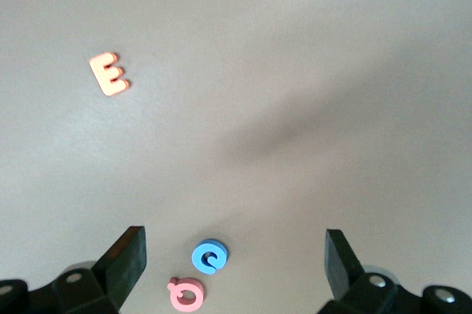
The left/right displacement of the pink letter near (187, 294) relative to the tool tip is 0.057 m left.
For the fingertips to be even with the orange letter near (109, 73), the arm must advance 0.095 m.
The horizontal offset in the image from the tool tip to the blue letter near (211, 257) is 0.031 m left.
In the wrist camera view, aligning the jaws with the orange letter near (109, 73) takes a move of 0.110 m left and 0.099 m up.
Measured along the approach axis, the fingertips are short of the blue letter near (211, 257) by 0.118 m.
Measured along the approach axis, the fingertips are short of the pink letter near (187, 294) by 0.128 m.
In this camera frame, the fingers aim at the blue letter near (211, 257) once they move down.
